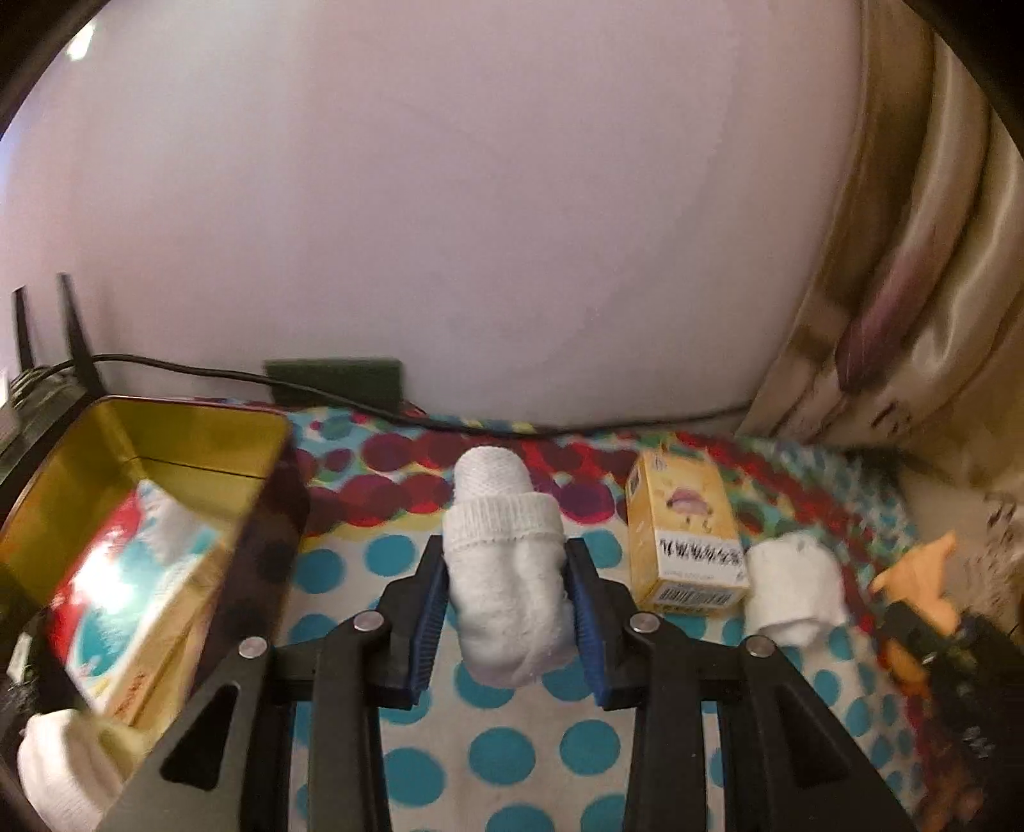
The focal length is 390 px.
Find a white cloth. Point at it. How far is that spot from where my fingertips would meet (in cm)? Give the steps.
Where the fingertips would meet: pixel (504, 544), depth: about 13.1 cm
White cloth: pixel (503, 532), depth: about 10.3 cm
Forward = object depth - fingertip depth = 10.3 - 13.1 = -2.8 cm
Right of the fingertips: about 0.0 cm
Down from the fingertips: about -1.1 cm
Straight-line distance = sqrt(forward^2 + right^2 + down^2) = sqrt((-2.8)^2 + 0.0^2 + (-1.1)^2) = 3.0 cm
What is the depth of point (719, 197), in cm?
17.9
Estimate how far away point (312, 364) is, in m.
0.232
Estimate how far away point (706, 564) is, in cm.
15.1
